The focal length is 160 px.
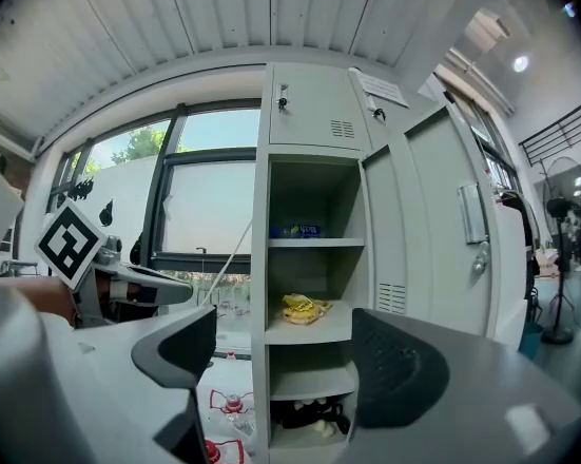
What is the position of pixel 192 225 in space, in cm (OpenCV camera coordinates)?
(-71.2, -5.0, 104.6)

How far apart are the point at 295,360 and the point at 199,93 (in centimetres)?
205.1

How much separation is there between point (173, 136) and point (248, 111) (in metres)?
0.722

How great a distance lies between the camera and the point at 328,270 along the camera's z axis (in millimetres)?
725

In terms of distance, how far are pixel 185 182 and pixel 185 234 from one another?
1.369 ft

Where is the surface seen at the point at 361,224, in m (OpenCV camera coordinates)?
(0.199, -0.022, 0.428)

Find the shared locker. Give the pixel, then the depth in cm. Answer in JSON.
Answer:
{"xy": [313, 193], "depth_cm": 68.6}

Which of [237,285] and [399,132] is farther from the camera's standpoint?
[237,285]

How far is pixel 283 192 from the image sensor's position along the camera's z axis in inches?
26.16

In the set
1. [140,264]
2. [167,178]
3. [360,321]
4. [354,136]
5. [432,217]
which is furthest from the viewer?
[167,178]

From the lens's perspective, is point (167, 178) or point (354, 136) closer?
point (354, 136)

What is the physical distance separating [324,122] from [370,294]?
46.8cm

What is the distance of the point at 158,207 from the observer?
3.261ft

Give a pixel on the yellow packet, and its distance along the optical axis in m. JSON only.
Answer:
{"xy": [307, 309], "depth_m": 0.378}

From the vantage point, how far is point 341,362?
477 mm

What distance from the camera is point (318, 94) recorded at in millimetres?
415

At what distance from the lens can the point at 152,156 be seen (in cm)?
109.9

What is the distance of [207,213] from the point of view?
1065mm

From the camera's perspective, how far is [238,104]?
4.026 ft
